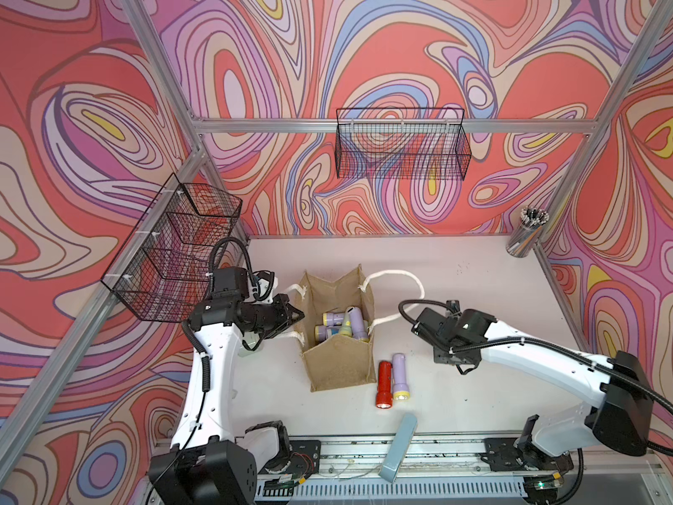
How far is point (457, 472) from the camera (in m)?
0.733
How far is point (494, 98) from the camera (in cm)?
87.9
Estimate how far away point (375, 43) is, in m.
0.776
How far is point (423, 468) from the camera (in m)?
0.743
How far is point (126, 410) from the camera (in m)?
0.687
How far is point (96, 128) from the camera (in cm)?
61.4
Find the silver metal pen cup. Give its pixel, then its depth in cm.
(532, 219), 103.0 cm
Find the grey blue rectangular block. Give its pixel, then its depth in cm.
(389, 471), 69.7 cm
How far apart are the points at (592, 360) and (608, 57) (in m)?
0.811
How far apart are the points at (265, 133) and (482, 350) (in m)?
0.866
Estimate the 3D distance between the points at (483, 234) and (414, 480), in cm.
89.6
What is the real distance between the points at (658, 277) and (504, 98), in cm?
60.4
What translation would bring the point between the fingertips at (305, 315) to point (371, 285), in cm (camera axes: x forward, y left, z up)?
3.7, -16.1, 7.1
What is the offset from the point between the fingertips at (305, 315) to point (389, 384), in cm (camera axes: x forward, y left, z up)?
8.8, -21.1, -20.2
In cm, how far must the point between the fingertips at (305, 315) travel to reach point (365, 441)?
35.9
